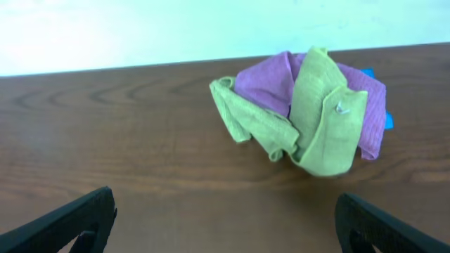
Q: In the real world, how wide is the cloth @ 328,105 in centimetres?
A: 11.3
